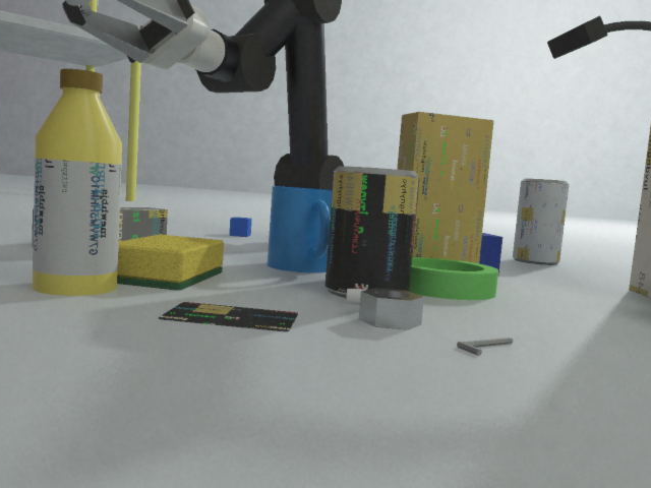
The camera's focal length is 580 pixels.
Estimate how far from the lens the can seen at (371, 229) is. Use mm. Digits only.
476
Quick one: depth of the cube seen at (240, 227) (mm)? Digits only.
924
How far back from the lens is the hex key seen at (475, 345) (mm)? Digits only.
366
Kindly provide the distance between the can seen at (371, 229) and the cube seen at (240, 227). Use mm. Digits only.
480
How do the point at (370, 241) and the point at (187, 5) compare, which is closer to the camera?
point at (370, 241)
